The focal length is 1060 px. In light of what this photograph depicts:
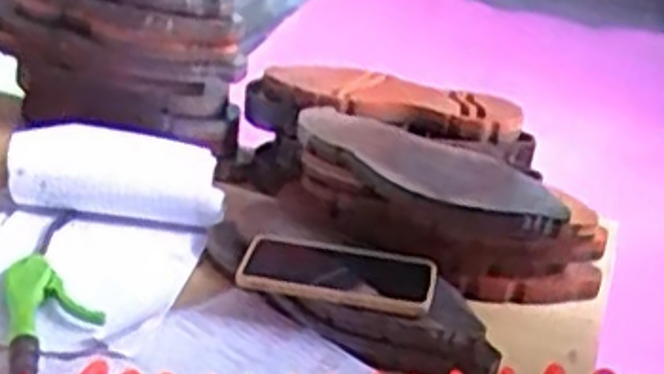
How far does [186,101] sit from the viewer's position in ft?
3.687

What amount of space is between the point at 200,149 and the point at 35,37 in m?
0.251

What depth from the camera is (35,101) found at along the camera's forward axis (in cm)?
120.0

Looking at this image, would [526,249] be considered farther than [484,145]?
No

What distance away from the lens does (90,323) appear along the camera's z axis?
0.870 metres

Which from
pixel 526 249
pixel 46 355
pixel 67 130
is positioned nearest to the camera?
pixel 46 355

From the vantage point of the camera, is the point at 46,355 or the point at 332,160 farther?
the point at 332,160

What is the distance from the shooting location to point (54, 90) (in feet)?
3.833

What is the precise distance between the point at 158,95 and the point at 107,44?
3.02 inches

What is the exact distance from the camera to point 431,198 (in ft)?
3.050

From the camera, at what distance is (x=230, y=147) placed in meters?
1.171

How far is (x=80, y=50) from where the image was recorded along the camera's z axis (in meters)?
1.111

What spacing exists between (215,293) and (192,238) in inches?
2.47

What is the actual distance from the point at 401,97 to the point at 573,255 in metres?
0.244

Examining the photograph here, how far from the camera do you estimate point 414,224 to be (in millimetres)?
991

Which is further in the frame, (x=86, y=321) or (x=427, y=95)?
(x=427, y=95)

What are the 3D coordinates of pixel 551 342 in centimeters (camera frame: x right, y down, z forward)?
(20.4, 14.5, 98.7)

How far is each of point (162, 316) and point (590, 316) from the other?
40.0cm

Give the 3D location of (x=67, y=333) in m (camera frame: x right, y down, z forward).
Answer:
(-0.215, 0.119, 0.862)

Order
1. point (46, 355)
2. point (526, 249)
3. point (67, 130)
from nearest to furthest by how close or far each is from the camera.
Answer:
point (46, 355) → point (526, 249) → point (67, 130)

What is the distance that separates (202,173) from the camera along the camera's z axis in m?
1.047

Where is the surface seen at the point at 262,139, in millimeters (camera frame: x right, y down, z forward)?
(-75, -51, 1149)

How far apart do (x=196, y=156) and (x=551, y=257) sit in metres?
0.360
